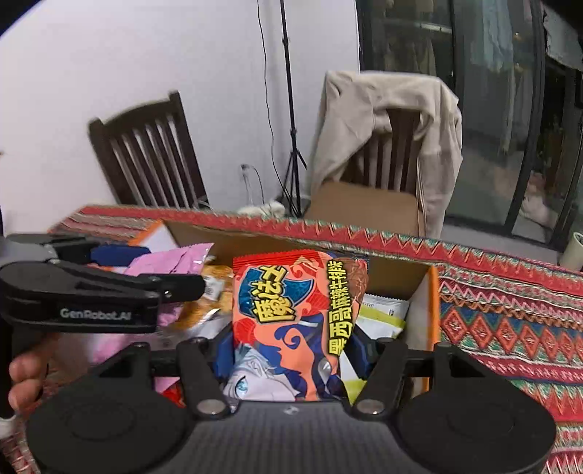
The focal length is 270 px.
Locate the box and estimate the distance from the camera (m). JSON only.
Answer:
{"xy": [434, 306], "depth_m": 0.186}

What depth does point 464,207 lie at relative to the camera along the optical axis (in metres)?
1.598

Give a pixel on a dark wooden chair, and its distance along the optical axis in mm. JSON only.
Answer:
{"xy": [145, 153], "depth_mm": 747}

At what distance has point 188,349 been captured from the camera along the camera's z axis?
3.36 inches

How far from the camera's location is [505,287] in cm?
27.1

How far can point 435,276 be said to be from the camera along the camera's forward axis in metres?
0.209

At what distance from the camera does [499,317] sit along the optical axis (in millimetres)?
240

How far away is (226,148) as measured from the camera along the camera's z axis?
3.871 feet

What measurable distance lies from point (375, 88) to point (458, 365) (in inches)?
36.96

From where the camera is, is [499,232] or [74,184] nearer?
[74,184]

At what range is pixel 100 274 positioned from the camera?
0.110 m

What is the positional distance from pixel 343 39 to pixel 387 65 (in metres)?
0.348

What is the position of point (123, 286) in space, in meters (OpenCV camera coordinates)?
(-0.082, 0.011, 0.113)

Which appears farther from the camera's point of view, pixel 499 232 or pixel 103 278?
pixel 499 232

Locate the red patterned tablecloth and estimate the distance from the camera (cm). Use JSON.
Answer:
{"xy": [510, 328], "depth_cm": 22.5}

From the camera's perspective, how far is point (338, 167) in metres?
0.935

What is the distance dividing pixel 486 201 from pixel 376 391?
203.1 centimetres

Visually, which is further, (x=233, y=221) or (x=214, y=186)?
(x=214, y=186)

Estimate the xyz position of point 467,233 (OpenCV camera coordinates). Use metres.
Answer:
(1.169, -0.202, 1.531)

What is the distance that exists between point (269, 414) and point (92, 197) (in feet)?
2.799

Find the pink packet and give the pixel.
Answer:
(171, 261)
